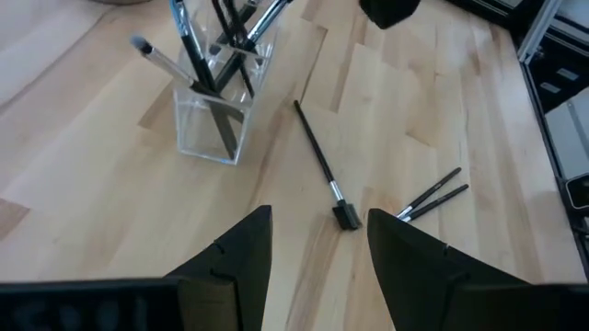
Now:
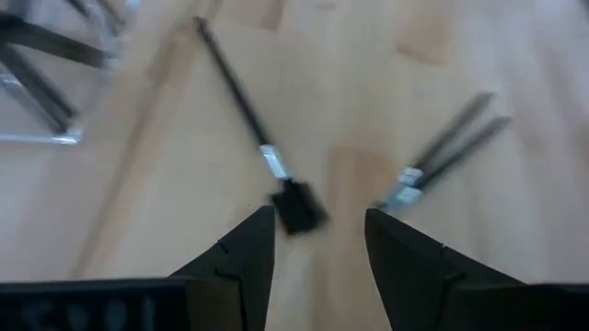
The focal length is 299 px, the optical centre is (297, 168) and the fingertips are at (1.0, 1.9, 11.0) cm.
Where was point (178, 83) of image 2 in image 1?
[284, 137]
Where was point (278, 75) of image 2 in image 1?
[338, 140]
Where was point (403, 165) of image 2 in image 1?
[404, 204]
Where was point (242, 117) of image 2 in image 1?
[318, 162]
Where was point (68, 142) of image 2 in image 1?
[232, 164]
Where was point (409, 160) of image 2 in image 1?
[407, 201]
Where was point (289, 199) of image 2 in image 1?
[342, 211]
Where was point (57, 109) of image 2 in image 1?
[230, 144]
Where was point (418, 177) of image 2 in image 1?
[411, 211]
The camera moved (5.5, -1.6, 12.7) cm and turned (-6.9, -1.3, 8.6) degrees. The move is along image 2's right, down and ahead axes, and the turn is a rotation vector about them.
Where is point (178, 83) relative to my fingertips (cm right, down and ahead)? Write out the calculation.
In image 1: (284, 137)
Lens distortion: small
With the camera's turn undone = (284, 137) rotated by (6.9, 1.3, -8.6) degrees = (283, 102)
Disparity in x = 283 - 178 = 105 px
Pixels from centre = 283 - 297 = -14 px
Depth = (focal length * move right - pixels from centre * move ahead) / disparity = (299 * 5.5 - (-14) * 12.7) / 105 = (1644.5 - (-177.8)) / 105 = 1822.3 / 105 = 17.4 cm
Right of the camera = (x - centre x) * depth / focal length = (178 - 297) * 17.4 / 299 = -6.9 cm
Down from the camera = (y - centre y) * depth / focal length = (83 - 168) * 17.4 / 299 = -4.9 cm
Offset = (right, down, depth) - fingertips = (-6.9, -4.9, 17.4) - (1.0, 1.9, 11.0) = (-7.9, -6.8, 6.4) cm
Between the fingers? no
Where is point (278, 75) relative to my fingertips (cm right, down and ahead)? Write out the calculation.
In image 1: (338, 140)
Lens distortion: small
With the camera's turn undone = (338, 140) rotated by (6.9, 1.3, -8.6) degrees = (338, 97)
Disparity in x = 338 - 278 = 60 px
Pixels from centre = 338 - 297 = 41 px
Depth = (focal length * move right - pixels from centre * move ahead) / disparity = (299 * 5.5 - 41 * 12.7) / 60 = (1644.5 - 520.7) / 60 = 1123.8 / 60 = 18.7 cm
Right of the camera = (x - centre x) * depth / focal length = (278 - 297) * 18.7 / 299 = -1.2 cm
Down from the camera = (y - centre y) * depth / focal length = (75 - 168) * 18.7 / 299 = -5.8 cm
Offset = (right, down, depth) - fingertips = (-1.2, -5.8, 18.7) - (1.0, 1.9, 11.0) = (-2.2, -7.7, 7.7) cm
Between the fingers? no
